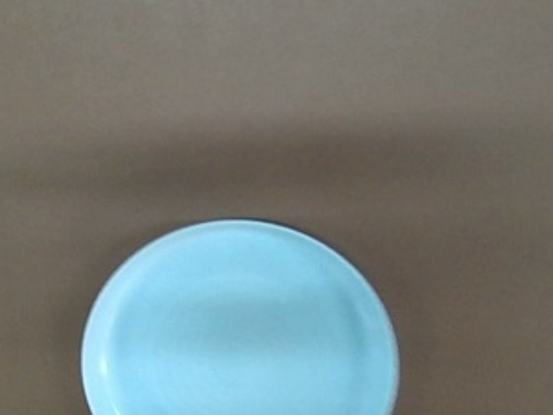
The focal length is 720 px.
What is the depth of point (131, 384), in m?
0.444
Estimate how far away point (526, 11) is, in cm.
36.5
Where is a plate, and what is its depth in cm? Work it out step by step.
Position in the image: (238, 347)
Endpoints: (82, 364), (397, 364)
Size in the image = 397 − 82 = 315 px
Actual size ≈ 18.7 cm
Distance from the camera = focal length × actual size / size in the image = 720 × 18.7 / 315 = 42.7 cm
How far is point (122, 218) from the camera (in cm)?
41.7
